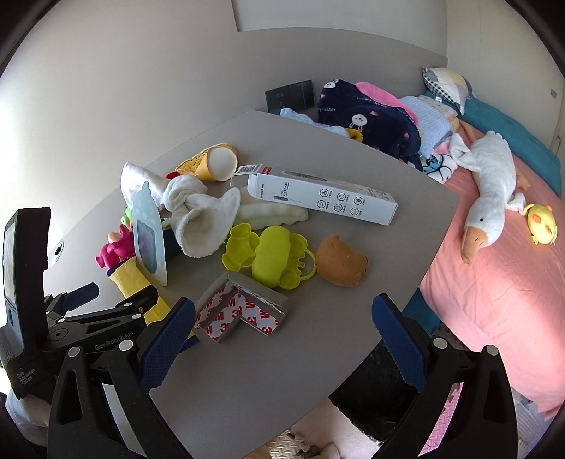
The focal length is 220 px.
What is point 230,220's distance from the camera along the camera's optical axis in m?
0.198

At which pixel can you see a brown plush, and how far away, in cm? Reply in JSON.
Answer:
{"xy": [340, 263], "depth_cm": 16.8}

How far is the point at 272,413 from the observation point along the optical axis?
12.4 centimetres

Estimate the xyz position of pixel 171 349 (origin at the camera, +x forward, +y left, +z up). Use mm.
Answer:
(77, 49, -49)

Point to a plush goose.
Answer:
(491,186)

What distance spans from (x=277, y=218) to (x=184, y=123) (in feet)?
1.168

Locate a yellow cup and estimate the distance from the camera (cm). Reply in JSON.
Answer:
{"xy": [215, 162], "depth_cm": 27.9}

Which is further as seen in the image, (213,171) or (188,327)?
(213,171)

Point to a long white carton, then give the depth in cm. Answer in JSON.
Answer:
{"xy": [317, 197], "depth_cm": 20.0}

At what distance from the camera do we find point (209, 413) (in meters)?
0.125

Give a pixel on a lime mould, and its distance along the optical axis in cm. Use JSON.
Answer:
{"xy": [272, 257], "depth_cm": 17.6}

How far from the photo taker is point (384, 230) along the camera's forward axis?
212 mm

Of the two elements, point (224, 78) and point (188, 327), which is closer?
point (188, 327)

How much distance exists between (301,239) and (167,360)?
149mm

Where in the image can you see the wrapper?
(138, 286)

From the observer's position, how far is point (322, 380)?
13.8cm

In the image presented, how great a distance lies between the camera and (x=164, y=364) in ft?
0.227

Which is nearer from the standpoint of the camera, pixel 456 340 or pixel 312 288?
pixel 312 288

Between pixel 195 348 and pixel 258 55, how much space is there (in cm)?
58.4

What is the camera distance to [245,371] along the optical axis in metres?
0.148

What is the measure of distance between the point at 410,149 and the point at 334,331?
47.5 centimetres

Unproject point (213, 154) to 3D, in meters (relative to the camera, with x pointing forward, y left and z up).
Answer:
(0.275, 0.096, 0.115)

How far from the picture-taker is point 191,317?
9.9 cm
